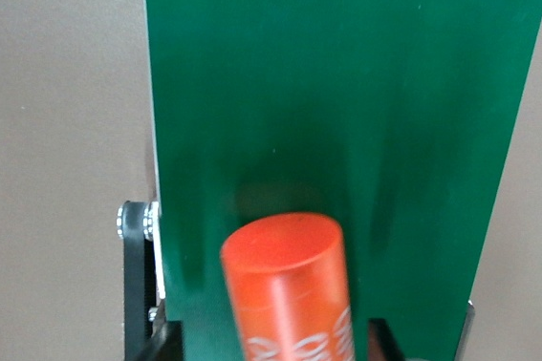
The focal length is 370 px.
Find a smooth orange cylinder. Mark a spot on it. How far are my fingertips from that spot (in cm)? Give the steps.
Where the fingertips would meet: pixel (277, 333), depth ≈ 16.4 cm
Smooth orange cylinder: pixel (283, 261), depth ≈ 12.7 cm
Forward = object depth - fingertip depth = 12.7 - 16.4 = -3.7 cm
Right of the fingertips ≈ 0.5 cm
Down from the fingertips ≈ -3.9 cm
Distance = sqrt(forward^2 + right^2 + down^2) = sqrt((-3.7)^2 + 0.5^2 + (-3.9)^2) = 5.4 cm
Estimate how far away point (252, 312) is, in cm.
13.2
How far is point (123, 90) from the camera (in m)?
0.202
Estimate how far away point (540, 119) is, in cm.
23.7
